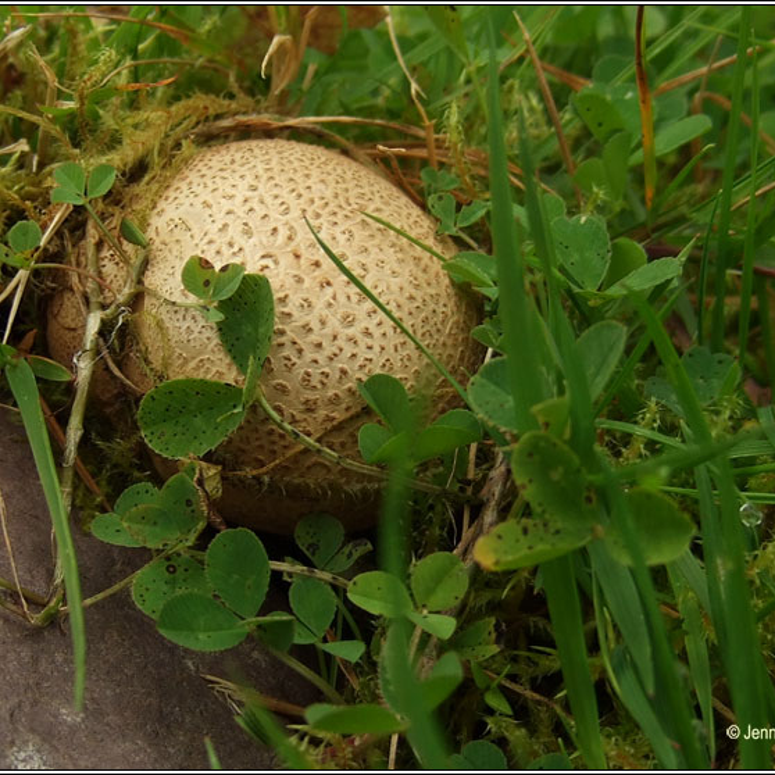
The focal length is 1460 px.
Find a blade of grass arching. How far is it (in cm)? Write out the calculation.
Location: (56, 509)
Opposite edges: (20, 359), (81, 709)
Size in pixels = sqrt((81 - 20)^2 + (709 - 359)^2) = 355 px
Real size: about 5.1 cm
Distance from the camera = focal length * real size / size in pixels = 1460 * 5.1 / 355 = 21.0 cm
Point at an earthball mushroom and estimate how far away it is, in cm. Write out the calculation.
Location: (309, 315)
Opposite edges: (250, 140), (350, 528)
Size in pixels = sqrt((350 - 250)^2 + (528 - 140)^2) = 401 px
Real size: about 6.4 cm
Distance from the camera = focal length * real size / size in pixels = 1460 * 6.4 / 401 = 23.3 cm
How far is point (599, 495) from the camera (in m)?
0.195
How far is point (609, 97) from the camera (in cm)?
27.7
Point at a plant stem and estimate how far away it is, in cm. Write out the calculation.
Location: (350, 463)
Opposite edges: (256, 399), (478, 502)
Size in pixels = sqrt((478 - 256)^2 + (502 - 399)^2) = 245 px
Real size: about 3.7 cm
Distance from the camera = focal length * real size / size in pixels = 1460 * 3.7 / 245 = 22.0 cm
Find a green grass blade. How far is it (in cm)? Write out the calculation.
Location: (521, 402)
Opposite edges: (488, 24), (588, 763)
Size in pixels = sqrt((588 - 488)^2 + (763 - 24)^2) = 746 px
Real size: about 10.0 cm
Distance from the camera = focal length * real size / size in pixels = 1460 * 10.0 / 746 = 19.6 cm
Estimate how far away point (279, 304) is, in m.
0.228
